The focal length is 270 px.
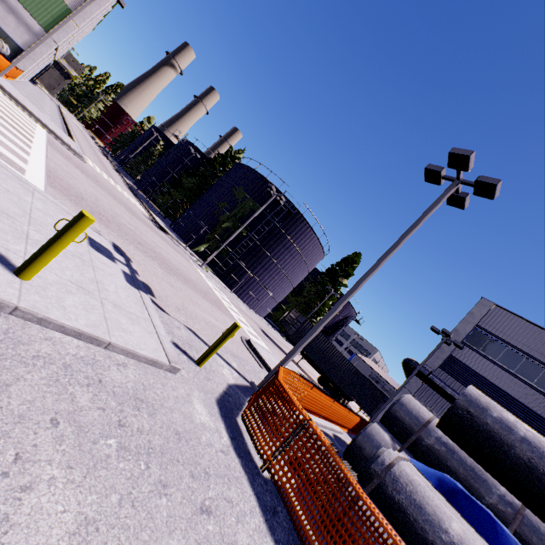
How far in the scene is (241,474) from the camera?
435 cm

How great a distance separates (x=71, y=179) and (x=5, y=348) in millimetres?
12248

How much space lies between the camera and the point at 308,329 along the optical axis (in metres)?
25.0

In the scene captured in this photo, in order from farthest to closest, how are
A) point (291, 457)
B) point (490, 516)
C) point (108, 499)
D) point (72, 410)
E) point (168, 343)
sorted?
point (490, 516) > point (168, 343) > point (291, 457) > point (72, 410) > point (108, 499)

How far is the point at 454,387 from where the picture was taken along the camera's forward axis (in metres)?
20.6

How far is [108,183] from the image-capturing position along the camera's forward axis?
69.7ft

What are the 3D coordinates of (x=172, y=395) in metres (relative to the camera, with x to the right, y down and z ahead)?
(-1.68, 2.07, 4.58)

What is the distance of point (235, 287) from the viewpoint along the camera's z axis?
93.7 feet

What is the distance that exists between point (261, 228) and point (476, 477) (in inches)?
1032

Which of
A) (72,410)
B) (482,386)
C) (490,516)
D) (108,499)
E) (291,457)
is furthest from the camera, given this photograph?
(482,386)

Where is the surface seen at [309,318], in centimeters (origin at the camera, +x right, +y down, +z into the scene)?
(564, 693, 4147)

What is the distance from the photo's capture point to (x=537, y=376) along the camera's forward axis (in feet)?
62.4

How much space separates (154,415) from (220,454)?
4.30 feet

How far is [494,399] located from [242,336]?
18.8 metres

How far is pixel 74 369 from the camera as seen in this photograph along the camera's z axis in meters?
3.33

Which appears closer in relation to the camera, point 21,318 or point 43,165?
point 21,318

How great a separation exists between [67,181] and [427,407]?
26124mm

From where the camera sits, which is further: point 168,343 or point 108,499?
point 168,343

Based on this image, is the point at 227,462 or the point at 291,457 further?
the point at 291,457

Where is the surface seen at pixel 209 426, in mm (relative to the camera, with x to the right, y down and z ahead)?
(-1100, 2666, 4727)

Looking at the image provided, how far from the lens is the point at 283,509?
4527 millimetres

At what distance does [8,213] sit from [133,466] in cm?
474

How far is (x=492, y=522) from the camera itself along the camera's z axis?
639cm
